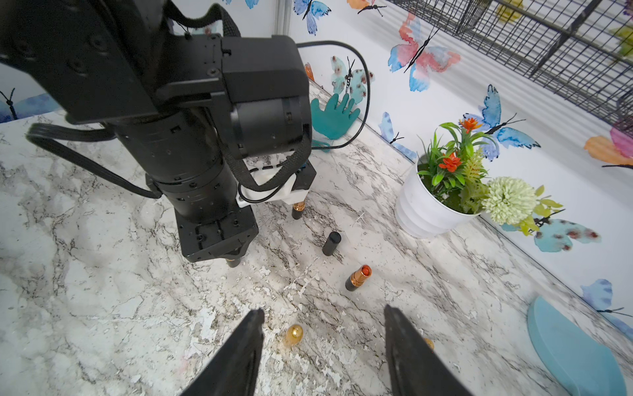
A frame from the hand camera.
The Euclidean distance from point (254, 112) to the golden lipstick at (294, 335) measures 0.215 m.
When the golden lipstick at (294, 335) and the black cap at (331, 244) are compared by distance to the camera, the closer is the golden lipstick.
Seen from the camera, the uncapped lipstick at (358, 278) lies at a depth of 0.308 m.
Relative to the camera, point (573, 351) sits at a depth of 0.364 m.
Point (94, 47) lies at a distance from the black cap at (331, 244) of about 0.304 m.
